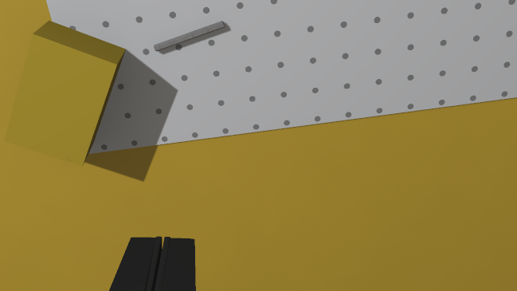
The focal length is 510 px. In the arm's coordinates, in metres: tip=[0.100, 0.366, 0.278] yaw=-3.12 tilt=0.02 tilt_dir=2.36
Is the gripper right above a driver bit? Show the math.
Driver bit: pixel (189, 36)
Spot straight below the gripper: (194, 49)
Gap right in the picture ≈ -0.003 m
Gap up in the picture ≈ 0.010 m
Picture right, in the arm's axes = (cos(yaw), sin(yaw)) = (cos(-3.12), sin(-3.12)) = (-1.000, -0.022)
Picture up, in the arm's axes = (-sin(yaw), cos(yaw)) = (0.022, -1.000)
Move = gap right × picture right + gap up × picture up = -0.003 × (-1.000, -0.022) + 0.010 × (0.022, -1.000) = (0.003, -0.010) m
New position = tip + move = (0.100, 0.366) + (0.003, -0.010) = (0.103, 0.356) m
Length of the move = √(0.003² + (-0.010)²) = 0.010 m
Lined up (within 0.02 m)? 0.010 < 0.02, so yes
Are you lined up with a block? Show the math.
Block: pixel (63, 92)
Spot straight below the gripper: (194, 49)
Gap right in the picture ≈ -0.077 m
Gap up in the picture ≈ -0.020 m
Picture right, in the arm's axes = (cos(yaw), sin(yaw)) = (cos(-3.12), sin(-3.12)) = (-1.000, -0.022)
Picture up, in the arm's axes = (-sin(yaw), cos(yaw)) = (0.022, -1.000)
Move = gap right × picture right + gap up × picture up = -0.077 × (-1.000, -0.022) + (-0.020) × (0.022, -1.000) = (0.077, 0.022) m
New position = tip + move = (0.100, 0.366) + (0.077, 0.022) = (0.177, 0.388) m
Length of the move = √(0.077² + 0.022²) = 0.080 m
Lined up (within 0.02 m)? 0.080 ≥ 0.02, so no
